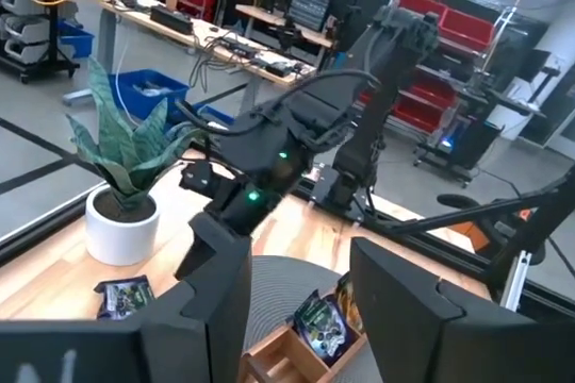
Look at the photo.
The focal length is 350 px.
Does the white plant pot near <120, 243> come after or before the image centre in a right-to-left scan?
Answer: After
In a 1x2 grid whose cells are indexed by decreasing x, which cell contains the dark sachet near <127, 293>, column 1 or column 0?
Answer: Column 1
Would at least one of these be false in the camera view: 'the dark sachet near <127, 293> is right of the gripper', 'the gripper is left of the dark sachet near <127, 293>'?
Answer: Yes
